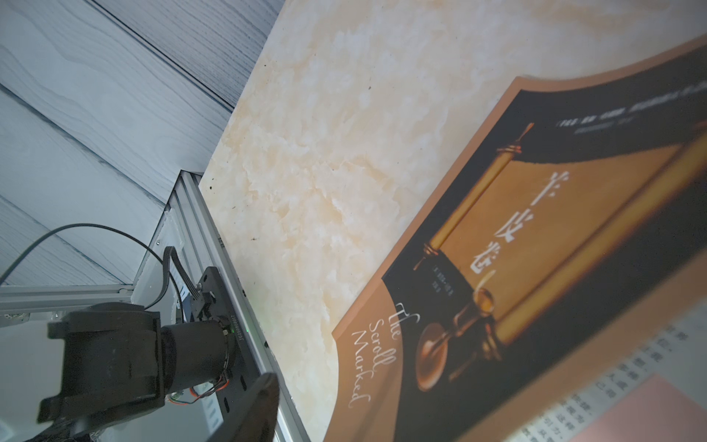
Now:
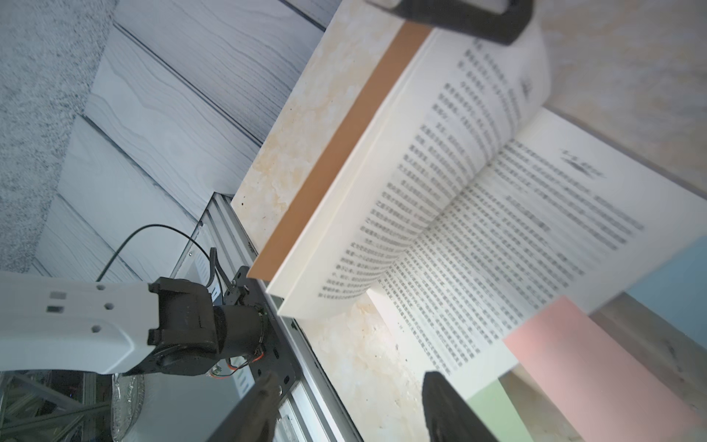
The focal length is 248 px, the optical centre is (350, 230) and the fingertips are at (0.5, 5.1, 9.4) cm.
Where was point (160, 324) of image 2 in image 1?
[63, 387]
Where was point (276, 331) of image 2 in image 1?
[244, 354]
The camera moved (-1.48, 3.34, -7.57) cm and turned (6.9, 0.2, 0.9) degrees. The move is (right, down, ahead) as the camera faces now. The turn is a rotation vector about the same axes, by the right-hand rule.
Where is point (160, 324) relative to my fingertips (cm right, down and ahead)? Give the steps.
Match in image 1: (63, 387)
Lens distortion: small
Corrected for the turn = (63, 387) rotated by (-6.9, -0.2, -0.9) degrees = (37, 439)
Shift in x = 37 - 160 = -123 px
Pixels from centre = 37 - 350 = -313 px
Depth = (focal length × move right - pixels from centre × move ahead) / shift = (248 × (-1.48) - (-313) × (-7.57)) / (-123) = (-367.04 - 2369.41) / (-123) = -2736.45 / (-123) = 22.2 cm
Right of the camera ≈ -17.0 cm
Down from the camera ≈ 7.8 cm
Offset = (right, down, depth) - fingertips = (-17.0, 7.8, 22.2) - (0.5, 5.1, 9.4) = (-17.5, 2.7, 12.8) cm
Is that point where the fingertips would close? no
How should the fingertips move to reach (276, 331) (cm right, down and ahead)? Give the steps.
Match in image 1: (244, 354)
Lens distortion: small
Corrected for the turn = (244, 354) rotated by (-6.9, -0.2, -0.9) degrees = (238, 396)
Shift in y = 396 - 331 = 65 px
Pixels from centre = 396 - 230 = 166 px
Depth = (focal length × move down - pixels from centre × move ahead) / shift = (248 × 3.34 - 166 × (-7.57)) / 65 = (828.32 - (-1256.62)) / 65 = 2084.94 / 65 = 32.1 cm
Right of the camera ≈ -9.6 cm
Down from the camera ≈ 12.2 cm
Offset = (right, down, depth) - fingertips = (-9.6, 12.2, 32.1) - (0.5, 5.1, 9.4) = (-10.1, 7.1, 22.7) cm
Is that point where the fingertips would close? no
